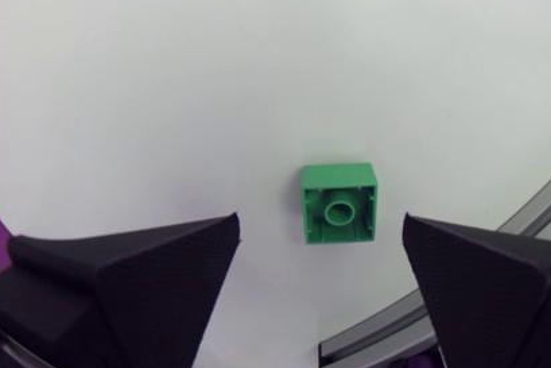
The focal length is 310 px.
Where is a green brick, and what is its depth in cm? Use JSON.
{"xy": [337, 185], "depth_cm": 12.5}
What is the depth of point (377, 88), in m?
0.13
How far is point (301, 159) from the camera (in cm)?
14.4
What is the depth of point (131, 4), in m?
0.11
